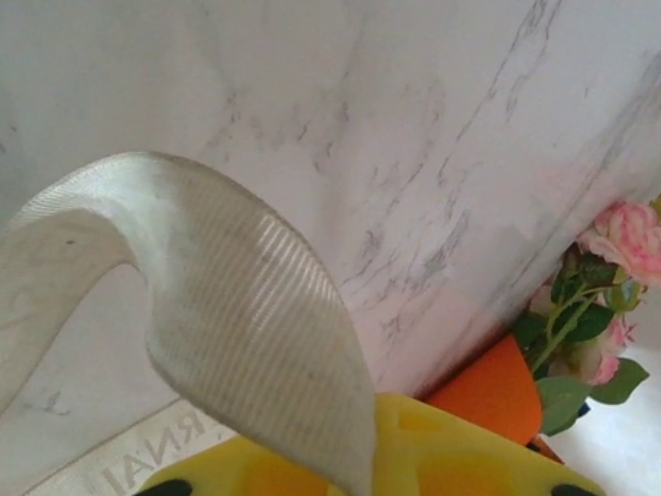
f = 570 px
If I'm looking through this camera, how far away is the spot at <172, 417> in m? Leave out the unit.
0.167

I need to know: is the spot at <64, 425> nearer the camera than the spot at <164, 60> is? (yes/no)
No

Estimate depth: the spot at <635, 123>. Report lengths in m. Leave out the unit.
0.283

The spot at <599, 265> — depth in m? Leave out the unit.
0.369

